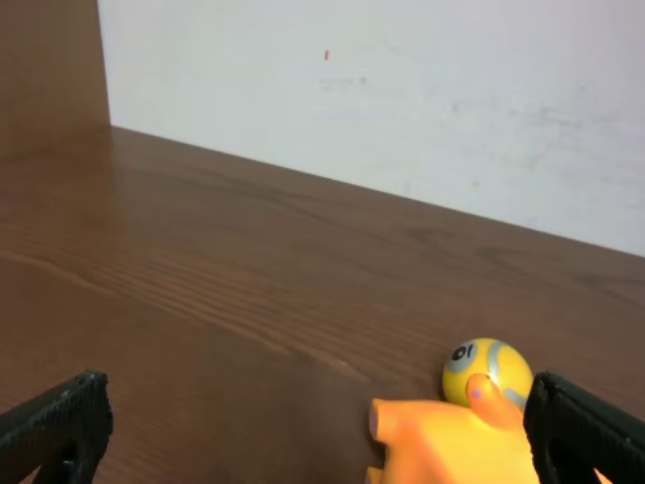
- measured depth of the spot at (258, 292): 39.7 cm
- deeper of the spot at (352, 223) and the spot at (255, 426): The spot at (352, 223)
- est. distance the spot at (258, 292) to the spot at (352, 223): 17.9 cm
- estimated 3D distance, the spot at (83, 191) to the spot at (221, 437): 37.7 cm
